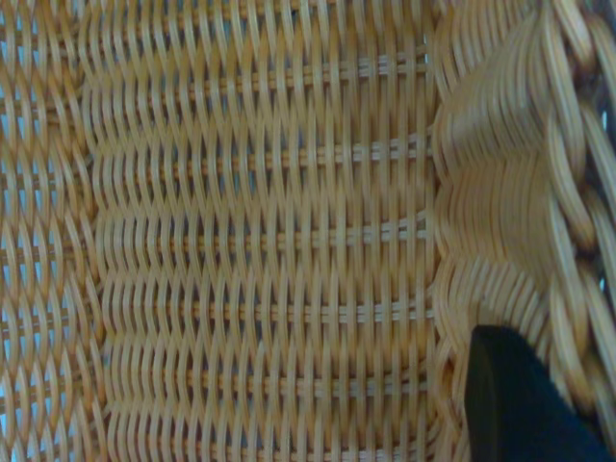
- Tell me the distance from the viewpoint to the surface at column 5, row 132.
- Maybe 22.1 centimeters.
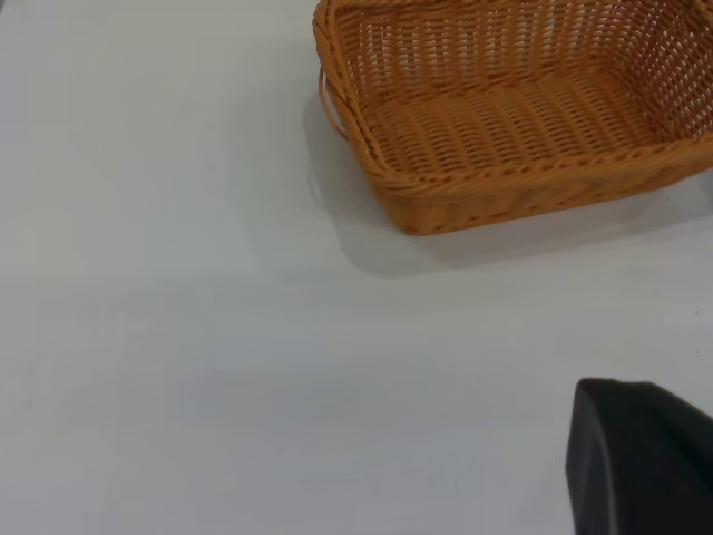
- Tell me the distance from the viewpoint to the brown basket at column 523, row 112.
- Maybe 55.9 centimeters.
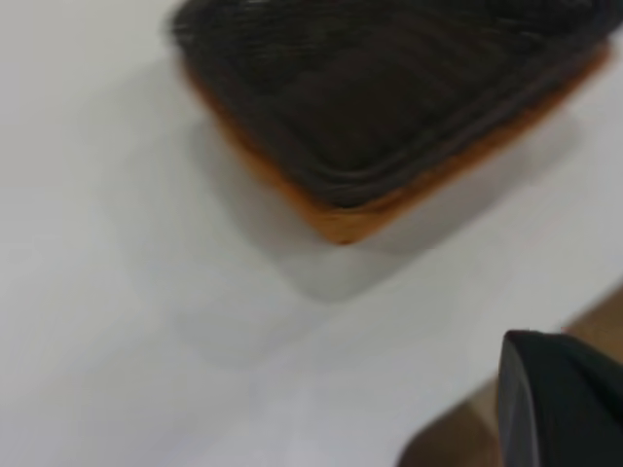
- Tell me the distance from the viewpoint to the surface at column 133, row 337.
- Maybe 41.4 centimeters.
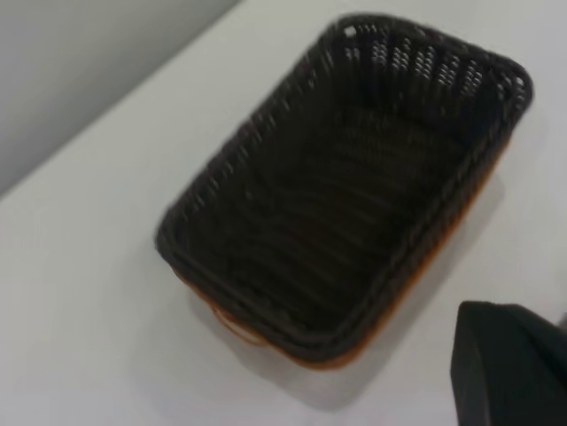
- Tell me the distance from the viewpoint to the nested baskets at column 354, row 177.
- Maybe 56.8 centimeters.
